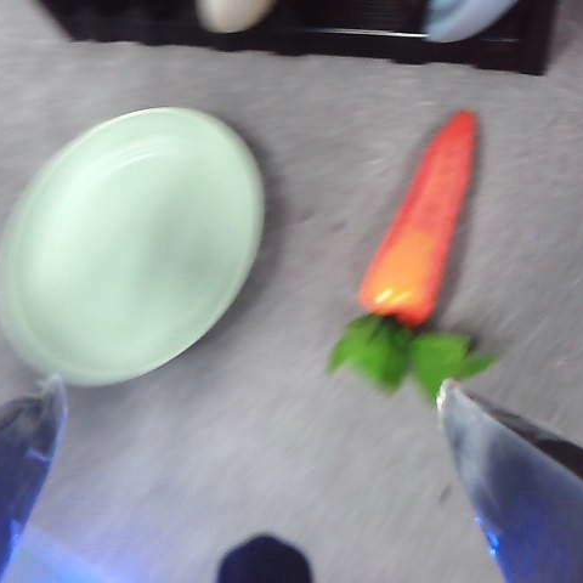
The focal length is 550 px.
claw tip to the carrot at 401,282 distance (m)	0.178
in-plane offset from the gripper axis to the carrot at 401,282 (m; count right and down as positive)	(0.078, 0.029)
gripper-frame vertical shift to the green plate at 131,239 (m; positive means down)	0.039
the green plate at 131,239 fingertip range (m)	0.293
